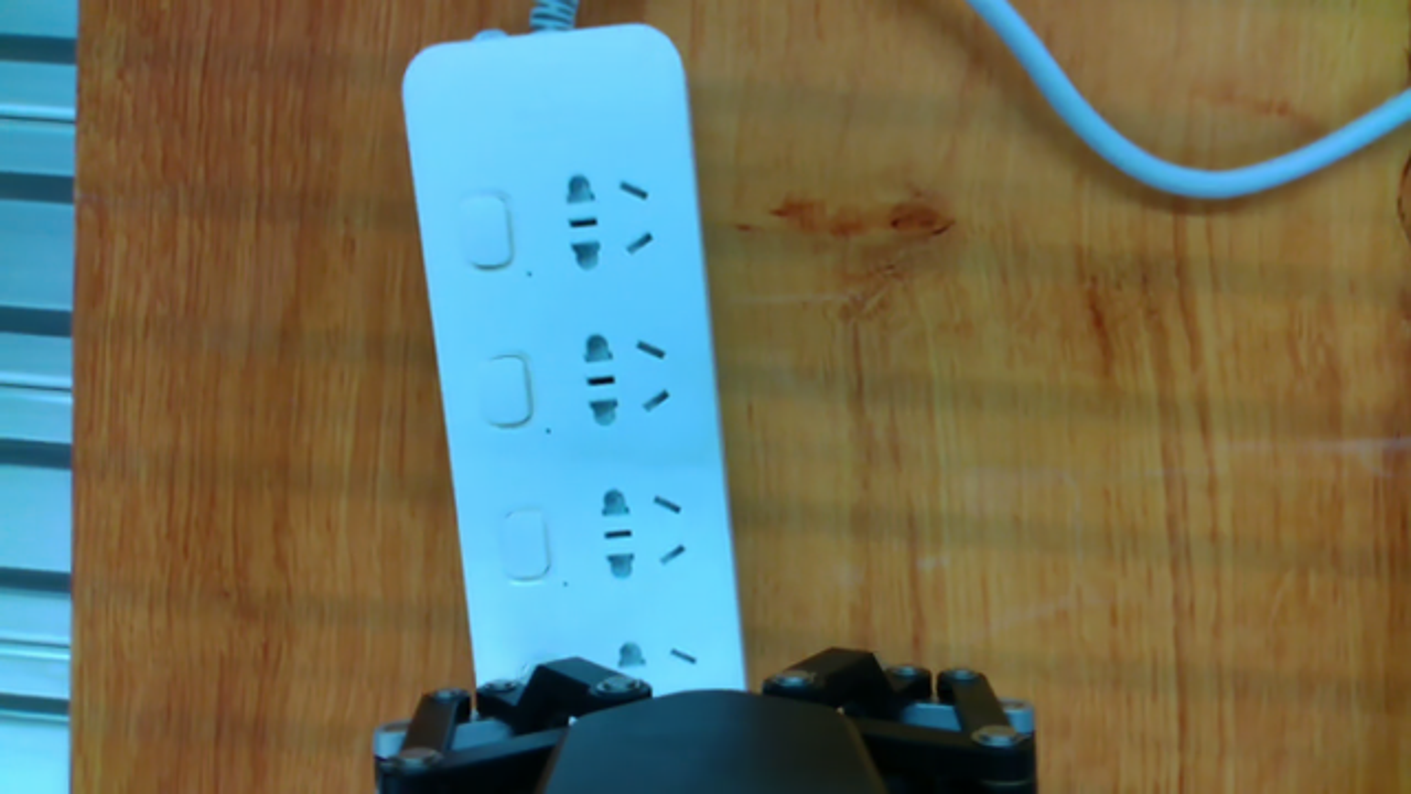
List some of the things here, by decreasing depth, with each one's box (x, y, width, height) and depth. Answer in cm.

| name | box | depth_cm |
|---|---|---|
| white cable | [968, 0, 443, 198] | 27.9 |
| white power strip | [403, 26, 342, 667] | 26.3 |

